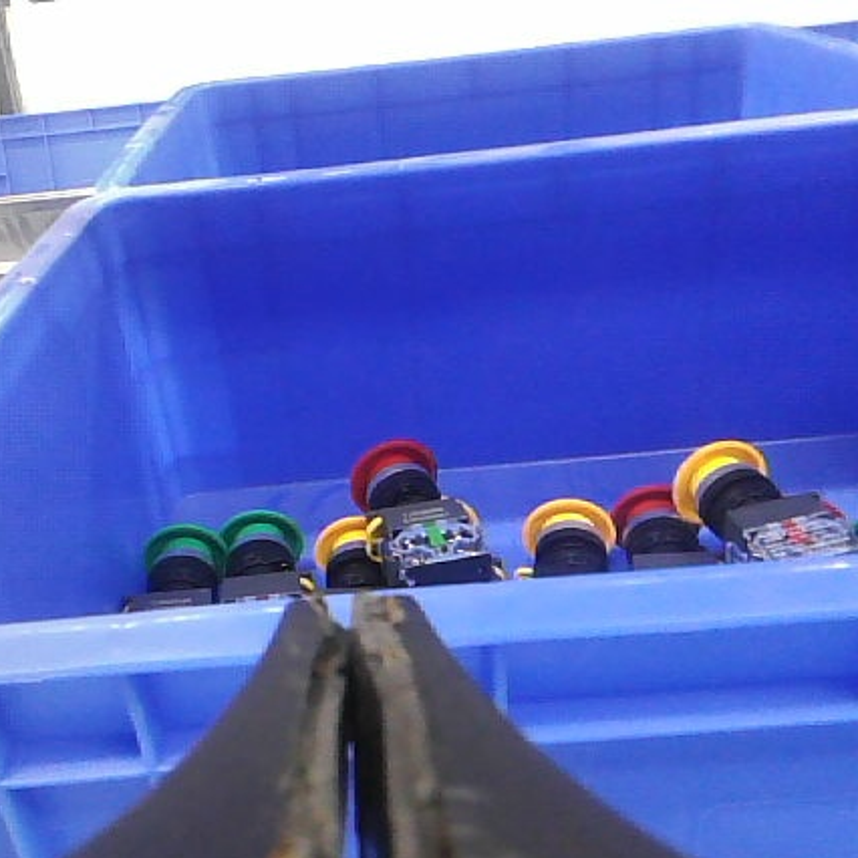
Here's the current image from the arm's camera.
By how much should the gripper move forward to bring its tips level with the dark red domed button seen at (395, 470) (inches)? 10.7 inches
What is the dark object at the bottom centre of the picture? The gripper's jaws
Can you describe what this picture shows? A closed dark gripper points toward a blue bin holding several push buttons with coloured round caps, with more blue bins behind it.
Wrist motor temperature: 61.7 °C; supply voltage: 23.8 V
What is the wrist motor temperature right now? The wrist motor temperature is 61.7 °C.
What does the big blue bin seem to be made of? Plastic
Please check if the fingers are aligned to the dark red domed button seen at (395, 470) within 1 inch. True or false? false
